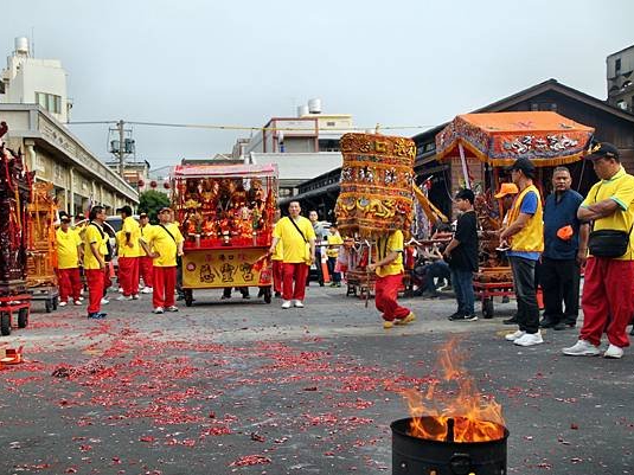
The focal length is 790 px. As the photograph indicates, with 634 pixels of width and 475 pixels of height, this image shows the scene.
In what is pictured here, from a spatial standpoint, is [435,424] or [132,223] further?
[132,223]

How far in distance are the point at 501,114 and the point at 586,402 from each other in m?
7.58

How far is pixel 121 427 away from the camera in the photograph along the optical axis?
531cm

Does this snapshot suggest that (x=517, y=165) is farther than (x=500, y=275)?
No

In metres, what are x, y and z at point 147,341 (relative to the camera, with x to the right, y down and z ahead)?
(-2.08, 1.28, 9.69)

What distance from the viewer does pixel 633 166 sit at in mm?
25961

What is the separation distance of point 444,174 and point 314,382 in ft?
49.6

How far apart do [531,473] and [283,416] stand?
6.30 feet

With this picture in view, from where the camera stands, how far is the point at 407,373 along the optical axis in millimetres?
7077

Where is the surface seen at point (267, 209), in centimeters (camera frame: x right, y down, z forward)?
(-100, -57, 1586)

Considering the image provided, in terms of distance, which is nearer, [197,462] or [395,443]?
[395,443]

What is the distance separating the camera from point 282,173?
2080 inches

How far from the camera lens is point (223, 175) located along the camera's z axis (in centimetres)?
1558

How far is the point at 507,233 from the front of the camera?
870cm

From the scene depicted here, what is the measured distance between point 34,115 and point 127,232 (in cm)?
1264

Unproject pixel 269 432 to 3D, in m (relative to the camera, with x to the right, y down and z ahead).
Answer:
(-0.30, 1.26, 5.07)

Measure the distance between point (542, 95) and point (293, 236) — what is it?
46.5 feet

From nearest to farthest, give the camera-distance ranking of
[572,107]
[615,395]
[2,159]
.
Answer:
1. [615,395]
2. [2,159]
3. [572,107]

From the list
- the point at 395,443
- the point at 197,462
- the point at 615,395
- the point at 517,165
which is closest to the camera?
the point at 395,443

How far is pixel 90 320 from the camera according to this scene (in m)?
12.8

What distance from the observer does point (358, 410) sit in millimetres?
5669

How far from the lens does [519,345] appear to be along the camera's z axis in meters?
8.59

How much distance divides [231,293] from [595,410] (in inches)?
541
